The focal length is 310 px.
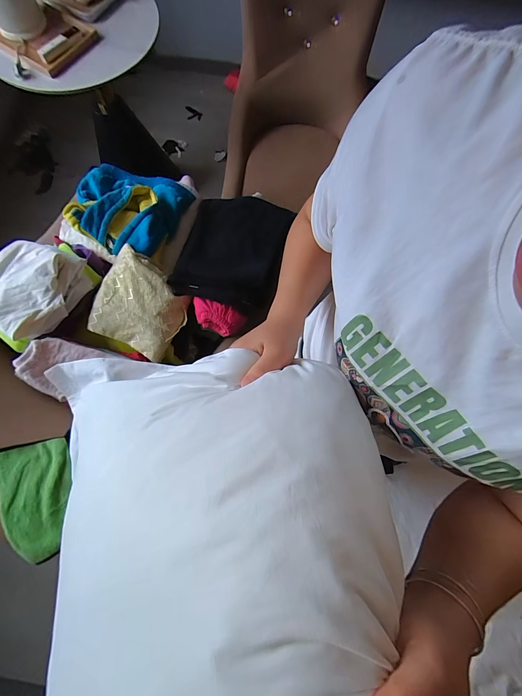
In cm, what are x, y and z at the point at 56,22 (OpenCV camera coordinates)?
(-66.8, -106.4, 100.6)

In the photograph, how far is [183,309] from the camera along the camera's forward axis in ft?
2.575

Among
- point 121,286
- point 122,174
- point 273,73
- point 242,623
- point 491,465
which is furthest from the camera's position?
point 273,73

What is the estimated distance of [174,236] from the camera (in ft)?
2.751

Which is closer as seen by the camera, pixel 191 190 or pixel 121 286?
pixel 121 286

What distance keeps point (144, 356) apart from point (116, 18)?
946 mm

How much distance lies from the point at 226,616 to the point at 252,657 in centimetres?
2.3

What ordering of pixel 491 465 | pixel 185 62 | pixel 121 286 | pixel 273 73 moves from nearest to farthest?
pixel 491 465 → pixel 121 286 → pixel 273 73 → pixel 185 62

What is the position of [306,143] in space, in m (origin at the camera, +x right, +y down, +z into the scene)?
(0.175, -0.789, 1.192)

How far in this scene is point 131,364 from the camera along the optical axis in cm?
39.2

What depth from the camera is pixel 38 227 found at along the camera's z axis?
1.697m

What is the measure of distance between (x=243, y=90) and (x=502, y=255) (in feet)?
4.105

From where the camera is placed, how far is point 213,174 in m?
1.694

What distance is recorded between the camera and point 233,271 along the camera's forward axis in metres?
0.781

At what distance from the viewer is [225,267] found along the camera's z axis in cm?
78.1

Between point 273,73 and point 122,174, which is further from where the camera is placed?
point 273,73

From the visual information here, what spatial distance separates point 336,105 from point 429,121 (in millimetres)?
1292

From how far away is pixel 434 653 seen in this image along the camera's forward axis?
0.186 m

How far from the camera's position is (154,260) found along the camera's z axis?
2.590ft

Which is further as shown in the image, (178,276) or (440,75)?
(178,276)

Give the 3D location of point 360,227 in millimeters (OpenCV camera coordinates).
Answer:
(82, -98, 251)

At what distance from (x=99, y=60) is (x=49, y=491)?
1182 millimetres

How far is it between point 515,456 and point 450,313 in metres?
0.116
